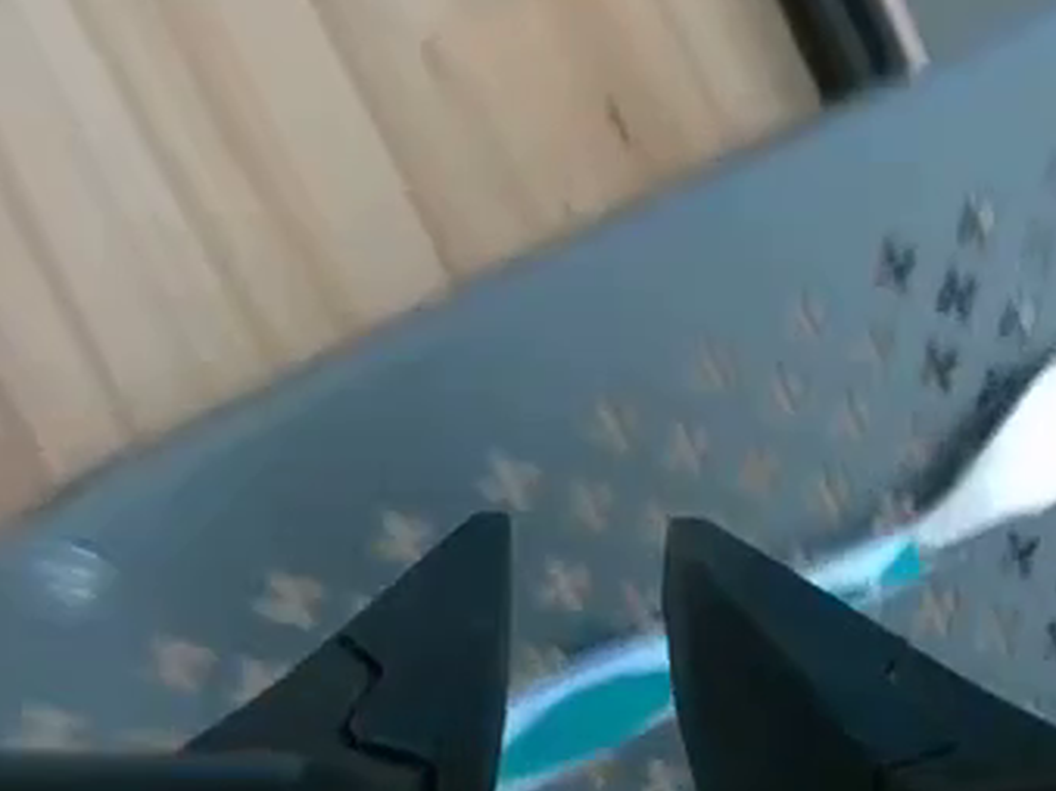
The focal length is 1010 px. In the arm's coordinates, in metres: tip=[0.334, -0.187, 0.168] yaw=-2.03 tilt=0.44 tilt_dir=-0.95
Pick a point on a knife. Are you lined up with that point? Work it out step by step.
Knife: pixel (989, 487)
Where the gripper would land: (550, 523)
Error right in the image ≈ 0.067 m
Error up in the image ≈ 0.003 m
Image right, in the arm's axes = (cos(yaw), sin(yaw)) = (cos(-2.03), sin(-2.03)) = (-0.443, -0.896)
Image up, in the arm's axes = (-sin(yaw), cos(yaw)) = (0.896, -0.443)
Move = error right × image right + error up × image up = 0.067 × (-0.443, -0.896) + 0.003 × (0.896, -0.443) = (-0.027, -0.061) m
New position = tip + move = (0.334, -0.187) + (-0.027, -0.061) = (0.307, -0.248) m
Length of the move = √((-0.027)² + (-0.061)²) = 0.067 m
Lined up (within 0.02 m)? 0.067 ≥ 0.02, so no
